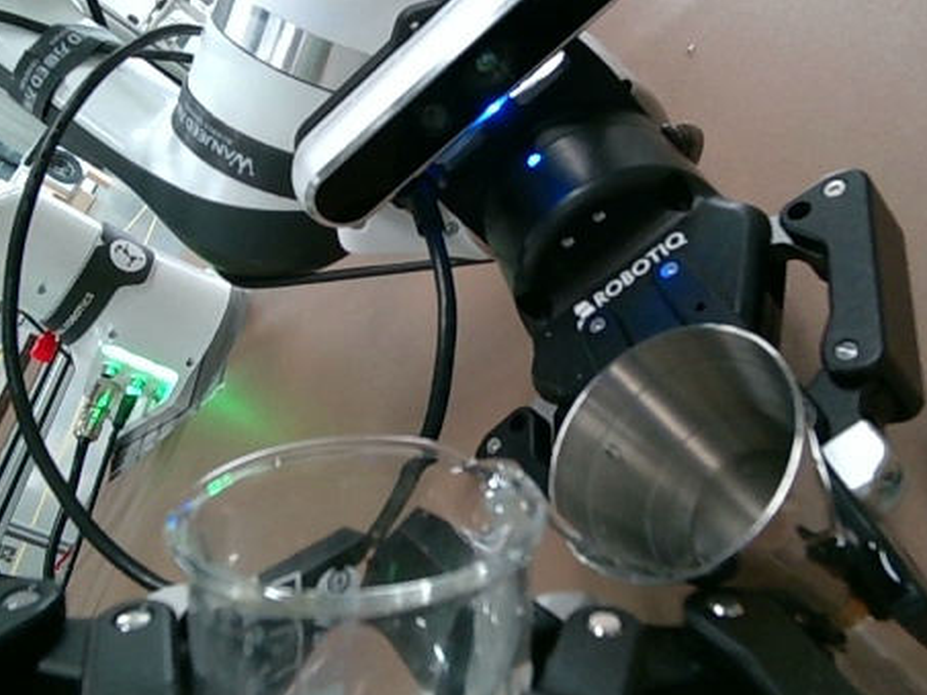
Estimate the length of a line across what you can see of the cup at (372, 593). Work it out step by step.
Real size ≈ 4.5 cm
Edge pixels: (191, 593), (528, 593)
Size in the image = 528 - 191 = 337 px
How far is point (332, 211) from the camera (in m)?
0.212
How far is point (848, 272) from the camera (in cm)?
18.3
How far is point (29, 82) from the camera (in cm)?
35.2
